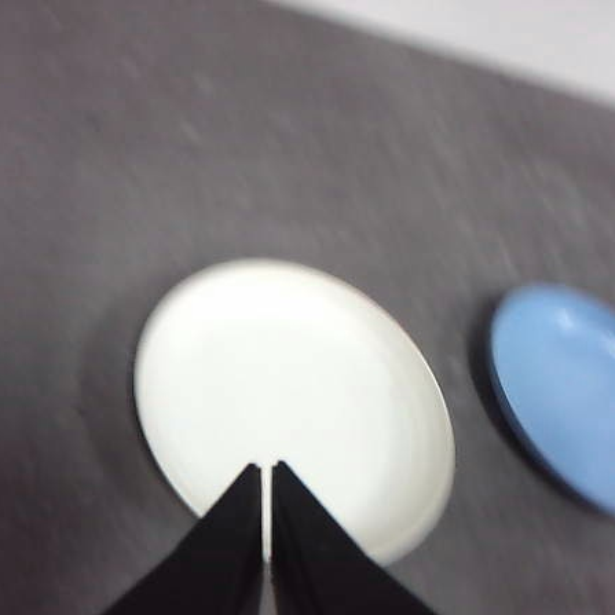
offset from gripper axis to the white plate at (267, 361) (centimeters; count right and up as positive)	-0.1, -9.0
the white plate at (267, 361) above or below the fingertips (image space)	above
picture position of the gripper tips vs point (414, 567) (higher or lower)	higher
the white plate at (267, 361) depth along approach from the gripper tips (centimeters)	26.9
